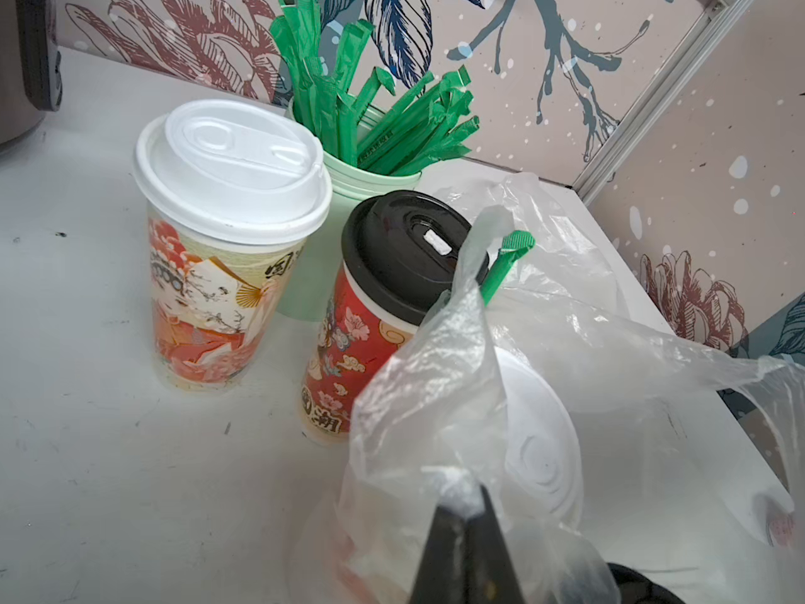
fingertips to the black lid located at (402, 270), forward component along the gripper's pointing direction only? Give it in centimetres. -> 12.2cm
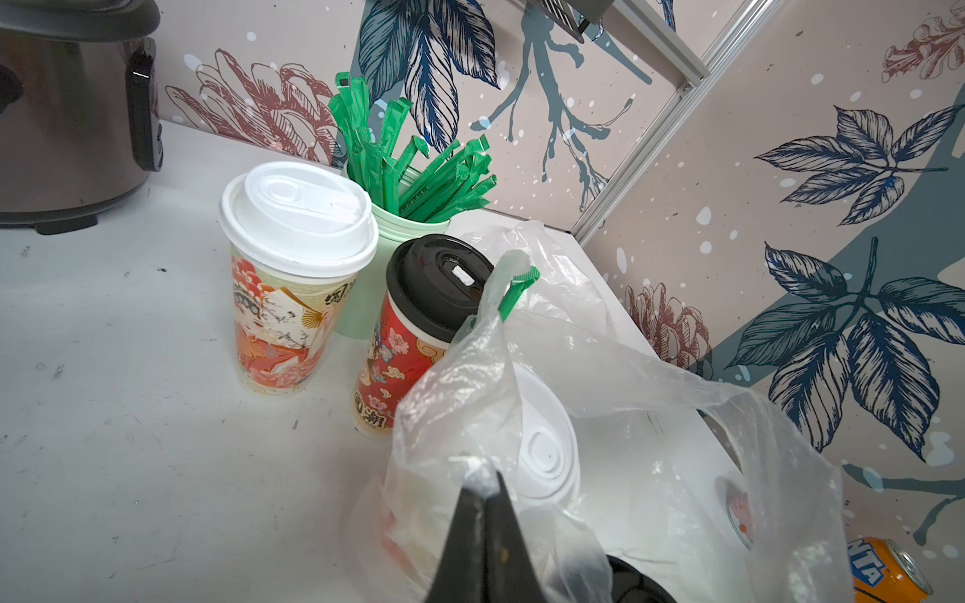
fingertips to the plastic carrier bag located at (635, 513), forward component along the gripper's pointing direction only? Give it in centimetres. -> 18.9cm
